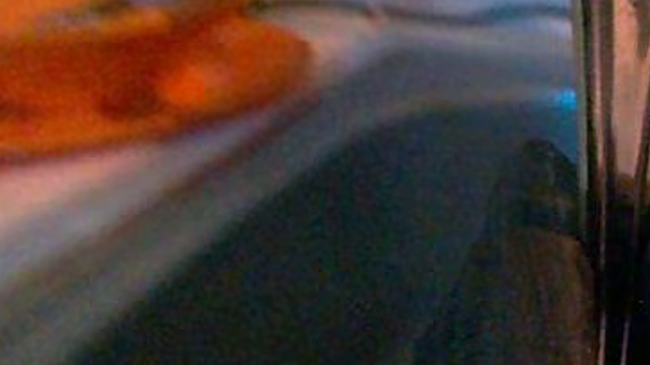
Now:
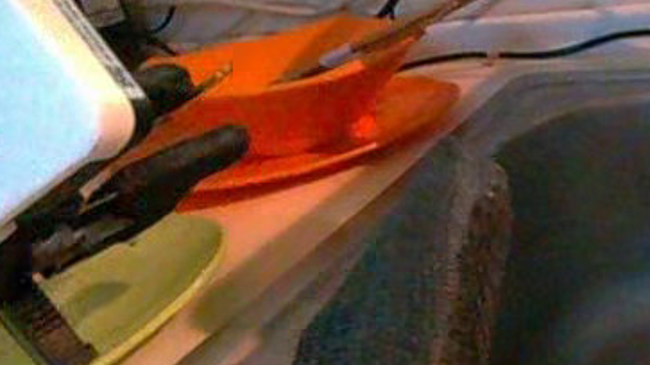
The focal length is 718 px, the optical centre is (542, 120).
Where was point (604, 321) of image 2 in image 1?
hidden
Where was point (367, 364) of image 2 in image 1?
on the gripper
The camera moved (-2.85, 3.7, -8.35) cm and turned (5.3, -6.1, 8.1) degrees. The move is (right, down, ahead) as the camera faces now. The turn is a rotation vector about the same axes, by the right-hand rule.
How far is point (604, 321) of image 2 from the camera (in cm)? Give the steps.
Same point in image 1: hidden, so can't triangulate
Depth ~ 49.9 cm
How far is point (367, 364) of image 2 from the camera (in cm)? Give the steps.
Same point in image 1: it moves with the camera, so can't triangulate
Depth ~ 6.1 cm
